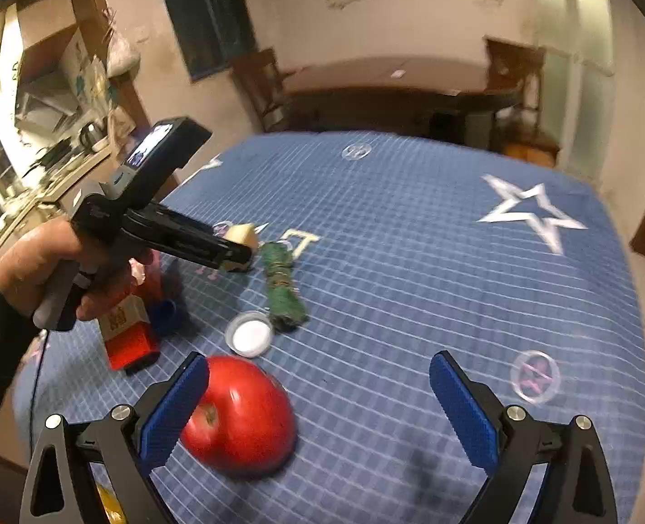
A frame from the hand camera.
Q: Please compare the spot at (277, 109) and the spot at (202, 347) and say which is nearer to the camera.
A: The spot at (202, 347).
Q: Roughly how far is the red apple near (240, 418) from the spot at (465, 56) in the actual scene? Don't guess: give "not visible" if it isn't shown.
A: 201.4 cm.
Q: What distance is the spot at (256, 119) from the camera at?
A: 170.3 cm.
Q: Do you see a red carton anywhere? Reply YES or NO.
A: YES.
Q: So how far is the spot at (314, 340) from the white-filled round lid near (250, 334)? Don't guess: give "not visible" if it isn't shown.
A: 5.3 cm.
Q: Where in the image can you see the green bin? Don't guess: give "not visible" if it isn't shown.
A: not visible
